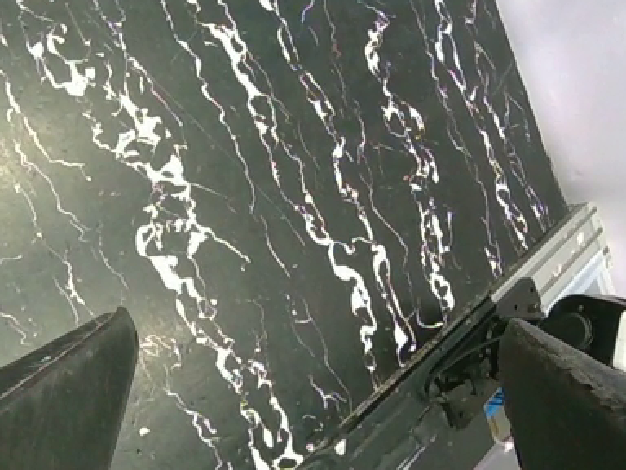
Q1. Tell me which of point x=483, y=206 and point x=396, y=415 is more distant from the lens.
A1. point x=483, y=206

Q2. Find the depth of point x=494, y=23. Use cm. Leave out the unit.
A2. 74.0

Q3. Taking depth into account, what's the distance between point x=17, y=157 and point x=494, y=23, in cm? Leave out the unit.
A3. 56.5

